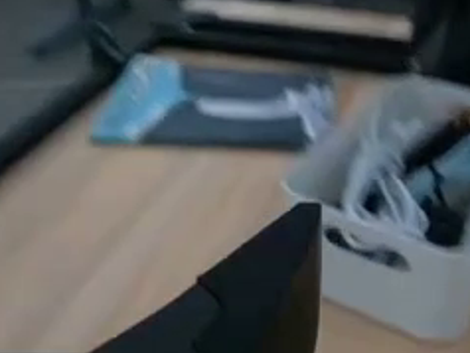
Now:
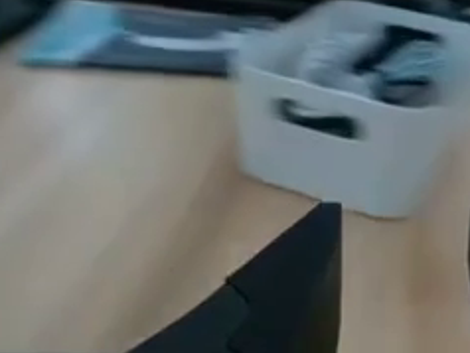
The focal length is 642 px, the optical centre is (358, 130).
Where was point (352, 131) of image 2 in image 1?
[395, 261]
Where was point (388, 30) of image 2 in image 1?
[445, 115]
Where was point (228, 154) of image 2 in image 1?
hidden
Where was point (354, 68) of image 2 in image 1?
[408, 167]
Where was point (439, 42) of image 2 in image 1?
out of view
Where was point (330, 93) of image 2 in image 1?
[375, 229]
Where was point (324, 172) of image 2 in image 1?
[373, 294]
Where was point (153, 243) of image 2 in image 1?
out of view
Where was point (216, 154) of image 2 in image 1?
hidden
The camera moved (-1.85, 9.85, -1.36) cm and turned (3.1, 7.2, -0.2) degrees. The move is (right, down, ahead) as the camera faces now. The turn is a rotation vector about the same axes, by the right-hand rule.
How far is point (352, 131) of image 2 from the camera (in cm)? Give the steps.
Same point in image 1: (395, 261)
Lens distortion: small
With the camera's turn undone = (395, 261) rotated by (-3.1, -7.2, 0.2) degrees = (314, 298)
Parallax in y = 298 - 131 = 167 px
Pixels from centre = 298 - 130 = 168 px
Depth = (focal length * move down - pixels from centre * move ahead) / parallax = (642 * 9.85 - 168 * (-1.36)) / 167 = (6323.7 - (-228.48)) / 167 = 6552.18 / 167 = 39.2 cm
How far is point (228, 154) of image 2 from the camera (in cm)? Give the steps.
Same point in image 1: hidden, so can't triangulate
Estimated depth: about 46.0 cm
